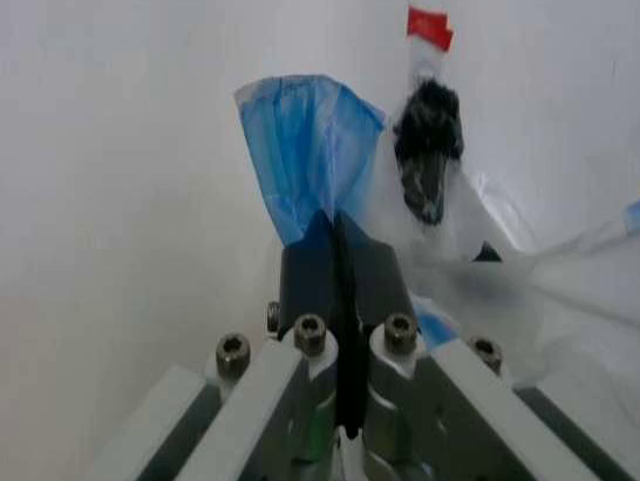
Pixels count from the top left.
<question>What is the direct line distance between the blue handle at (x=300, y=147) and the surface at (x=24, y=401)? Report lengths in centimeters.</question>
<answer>Around 49.0 cm.</answer>
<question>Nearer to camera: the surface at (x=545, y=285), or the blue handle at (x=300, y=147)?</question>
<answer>The blue handle at (x=300, y=147) is nearer the lens.</answer>
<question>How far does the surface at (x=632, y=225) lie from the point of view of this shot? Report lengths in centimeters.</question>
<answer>56.3 cm.</answer>
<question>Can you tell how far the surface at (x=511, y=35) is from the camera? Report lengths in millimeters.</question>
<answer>It's roughly 491 mm from the lens.</answer>
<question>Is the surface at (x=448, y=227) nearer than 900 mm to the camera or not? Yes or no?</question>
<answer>Yes.</answer>
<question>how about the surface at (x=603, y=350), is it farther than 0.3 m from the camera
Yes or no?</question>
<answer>Yes.</answer>
